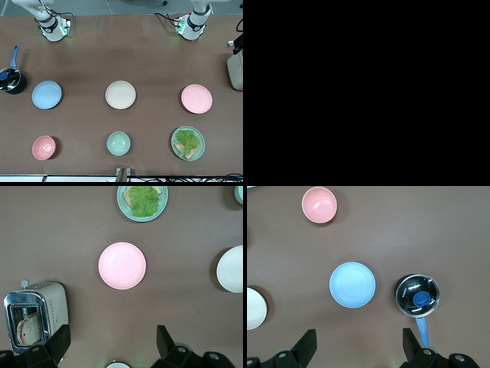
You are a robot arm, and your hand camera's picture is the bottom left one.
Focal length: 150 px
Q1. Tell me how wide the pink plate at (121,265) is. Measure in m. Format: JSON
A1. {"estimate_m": 0.202}

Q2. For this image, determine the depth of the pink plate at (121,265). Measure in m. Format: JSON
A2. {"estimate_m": 0.643}

